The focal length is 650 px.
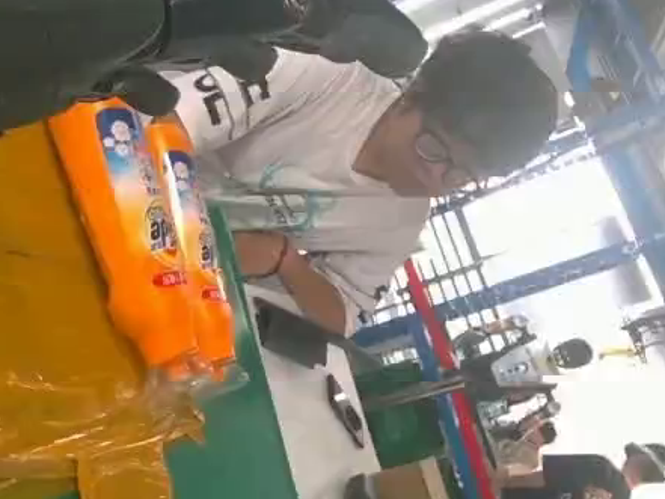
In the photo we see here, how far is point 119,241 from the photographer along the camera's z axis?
1.747 feet

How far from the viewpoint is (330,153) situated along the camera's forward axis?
1.066 metres

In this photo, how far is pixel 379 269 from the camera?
1.184 m

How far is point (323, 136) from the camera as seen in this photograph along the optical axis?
1.059 m

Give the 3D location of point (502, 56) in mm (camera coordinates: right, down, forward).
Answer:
(235, -270, 914)

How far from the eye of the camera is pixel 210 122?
2.975 ft

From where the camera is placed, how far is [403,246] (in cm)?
118.1

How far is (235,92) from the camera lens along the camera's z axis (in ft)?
2.962

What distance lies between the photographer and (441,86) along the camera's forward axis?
931 mm

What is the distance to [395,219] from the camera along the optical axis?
1138 millimetres
